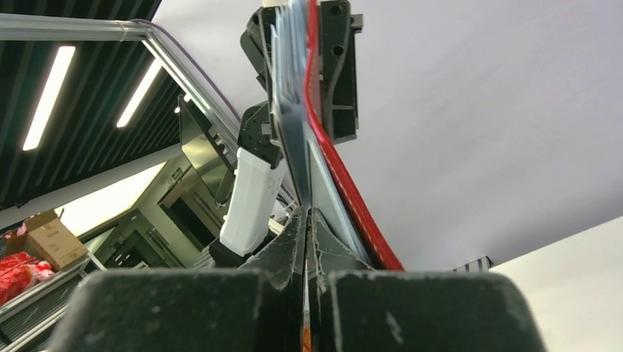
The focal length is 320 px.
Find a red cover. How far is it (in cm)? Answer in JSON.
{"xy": [16, 275], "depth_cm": 242.6}
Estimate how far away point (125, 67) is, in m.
2.69
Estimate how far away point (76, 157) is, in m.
3.14
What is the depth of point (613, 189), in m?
0.54
